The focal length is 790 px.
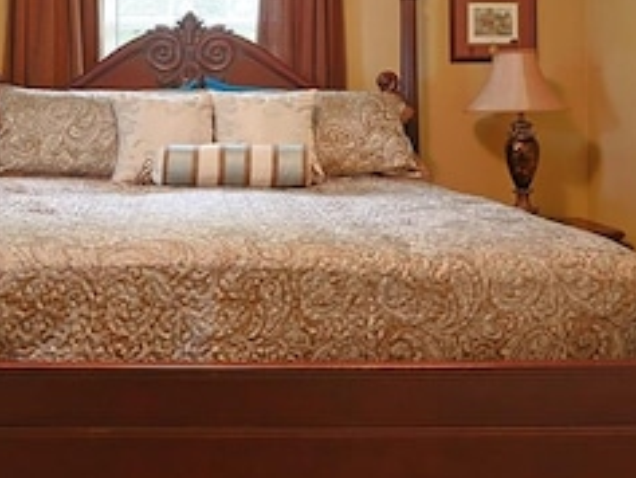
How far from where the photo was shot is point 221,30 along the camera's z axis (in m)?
3.58

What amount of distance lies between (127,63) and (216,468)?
8.14ft

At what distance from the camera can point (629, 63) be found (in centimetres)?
379

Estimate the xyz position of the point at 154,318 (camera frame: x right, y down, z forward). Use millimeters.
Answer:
(-315, 148, 1498)

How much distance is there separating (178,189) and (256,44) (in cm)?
132

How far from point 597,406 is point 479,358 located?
8.0 inches

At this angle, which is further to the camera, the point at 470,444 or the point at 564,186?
the point at 564,186

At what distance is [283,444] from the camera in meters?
1.48

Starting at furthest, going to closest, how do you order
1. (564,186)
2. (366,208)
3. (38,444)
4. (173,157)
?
(564,186) > (173,157) > (366,208) > (38,444)

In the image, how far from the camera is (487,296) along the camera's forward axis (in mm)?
1617

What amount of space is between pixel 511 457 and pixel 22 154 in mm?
2142

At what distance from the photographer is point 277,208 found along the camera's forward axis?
2092 mm

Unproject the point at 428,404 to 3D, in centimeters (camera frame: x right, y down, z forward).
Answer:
(18, 28, 151)

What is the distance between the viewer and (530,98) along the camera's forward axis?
362cm

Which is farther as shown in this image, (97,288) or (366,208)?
(366,208)

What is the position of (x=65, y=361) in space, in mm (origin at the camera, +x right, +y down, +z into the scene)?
(-468, 225, 1439)

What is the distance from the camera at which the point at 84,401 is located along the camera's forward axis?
141cm

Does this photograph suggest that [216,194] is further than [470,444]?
Yes

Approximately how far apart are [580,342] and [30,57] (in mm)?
2784

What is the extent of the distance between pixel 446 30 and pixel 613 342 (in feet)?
8.50

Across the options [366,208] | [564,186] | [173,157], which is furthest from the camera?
[564,186]

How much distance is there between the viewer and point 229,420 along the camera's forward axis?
57.4 inches

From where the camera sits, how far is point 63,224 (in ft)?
5.60
